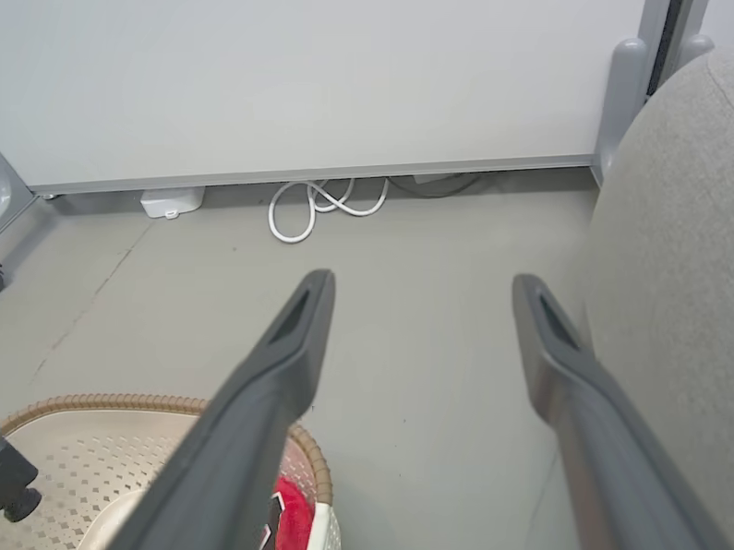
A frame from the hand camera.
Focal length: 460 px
What's the depth to pixel (42, 35)? Round it.
60 cm
Estimate the distance from the camera to pixel (359, 229). Round it.
70 cm
Report the point-to-point distance between pixel (602, 303) and pixel (314, 55). Round it.
45 cm
